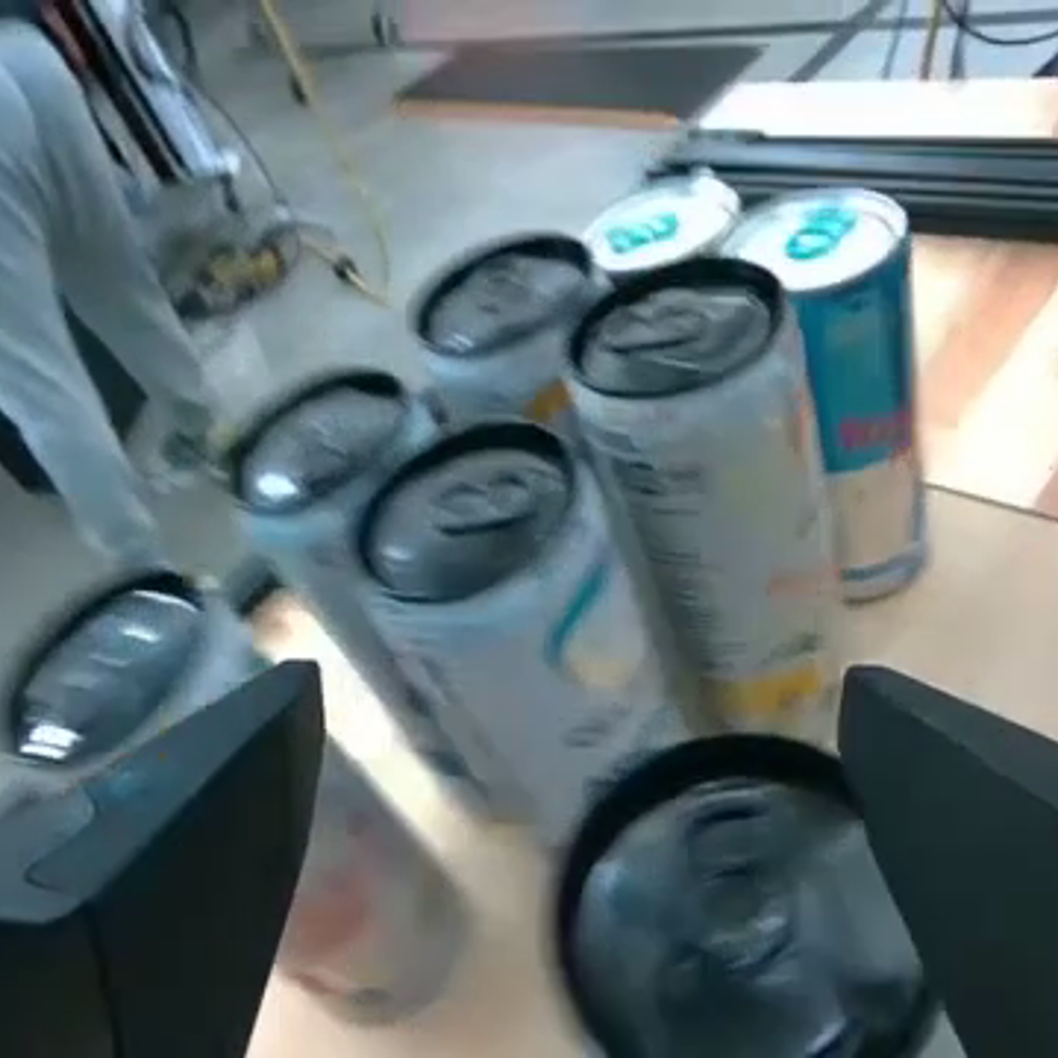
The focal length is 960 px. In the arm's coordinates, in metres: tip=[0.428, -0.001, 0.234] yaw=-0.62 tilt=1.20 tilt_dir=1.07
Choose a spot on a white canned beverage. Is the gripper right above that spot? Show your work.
White canned beverage: at (504, 601)
Going straight down, the gripper lands at: (651, 878)
Offset right in the picture ≈ -0.023 m
Offset up in the picture ≈ 0.067 m
Picture right, in the arm's axes = (cos(yaw), sin(yaw)) = (cos(-0.62), sin(-0.62)) = (0.814, -0.581)
Picture up, in the arm's axes = (-sin(yaw), cos(yaw)) = (0.581, 0.814)
Move = offset right * picture right + offset up * picture up = -0.023 * (0.814, -0.581) + 0.067 * (0.581, 0.814) = (0.020, 0.068) m
Target = tip + move = (0.428, -0.001) + (0.020, 0.068) = (0.448, 0.067) m
Length of the move = sqrt(0.020^2 + 0.068^2) = 0.071 m
Lined up (within 0.02 m)? 0.071 >= 0.02, so no
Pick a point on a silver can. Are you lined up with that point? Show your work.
Silver can: at (498, 310)
Going straight down, the gripper lands at: (651, 878)
Offset right in the picture ≈ -0.022 m
Offset up in the picture ≈ 0.171 m
Picture right, in the arm's axes = (cos(yaw), sin(yaw)) = (cos(-0.62), sin(-0.62)) = (0.814, -0.581)
Picture up, in the arm's axes = (-sin(yaw), cos(yaw)) = (0.581, 0.814)
Move = offset right * picture right + offset up * picture up = -0.022 * (0.814, -0.581) + 0.171 * (0.581, 0.814) = (0.081, 0.152) m
Target = tip + move = (0.428, -0.001) + (0.081, 0.152) = (0.509, 0.151) m
Length of the move = sqrt(0.081^2 + 0.152^2) = 0.172 m
Lined up (within 0.02 m)? 0.172 >= 0.02, so no
